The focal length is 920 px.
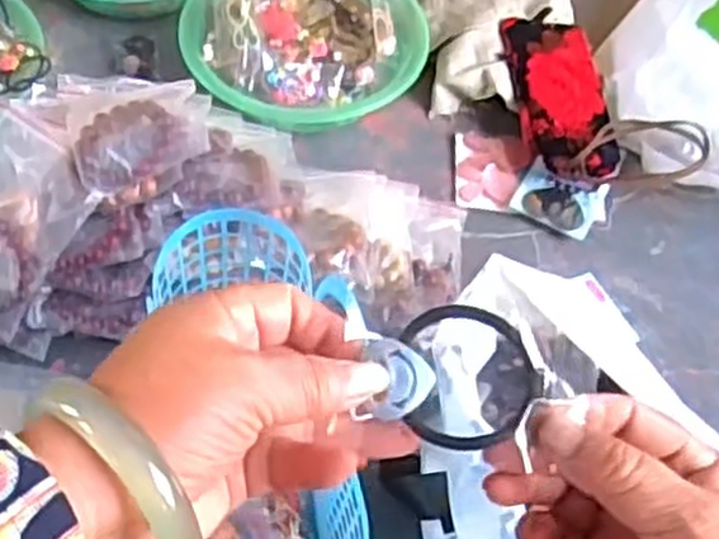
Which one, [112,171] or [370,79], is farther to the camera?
[370,79]

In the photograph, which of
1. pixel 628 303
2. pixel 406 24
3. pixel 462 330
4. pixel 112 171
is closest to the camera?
pixel 462 330

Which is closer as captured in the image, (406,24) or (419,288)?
(419,288)

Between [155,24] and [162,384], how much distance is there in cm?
78.4

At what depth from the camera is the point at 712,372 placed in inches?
31.63

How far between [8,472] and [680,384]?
0.666 m

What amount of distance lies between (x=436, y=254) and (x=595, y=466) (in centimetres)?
51.1

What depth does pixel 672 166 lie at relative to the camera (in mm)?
890

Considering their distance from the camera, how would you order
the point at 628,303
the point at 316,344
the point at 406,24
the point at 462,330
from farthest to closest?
the point at 406,24, the point at 628,303, the point at 462,330, the point at 316,344

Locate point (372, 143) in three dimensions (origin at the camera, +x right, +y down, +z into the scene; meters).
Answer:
(0.012, -0.124, 0.902)

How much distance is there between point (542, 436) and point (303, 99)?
0.591 m

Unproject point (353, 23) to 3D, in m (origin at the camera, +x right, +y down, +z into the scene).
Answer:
(-0.007, -0.250, 0.927)

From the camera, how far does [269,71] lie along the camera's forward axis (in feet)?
2.794

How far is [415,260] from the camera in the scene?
2.625 ft

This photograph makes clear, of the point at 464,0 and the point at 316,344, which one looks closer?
the point at 316,344

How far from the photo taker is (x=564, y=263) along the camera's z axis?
0.855 meters

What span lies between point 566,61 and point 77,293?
53.6 centimetres

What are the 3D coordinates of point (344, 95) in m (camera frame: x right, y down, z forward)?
(-0.015, -0.169, 0.890)

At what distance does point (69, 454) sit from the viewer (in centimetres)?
25.3

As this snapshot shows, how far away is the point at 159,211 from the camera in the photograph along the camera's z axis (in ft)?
2.404

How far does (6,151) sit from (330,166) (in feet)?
1.012

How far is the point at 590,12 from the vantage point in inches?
41.90

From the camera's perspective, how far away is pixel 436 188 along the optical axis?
88.9cm
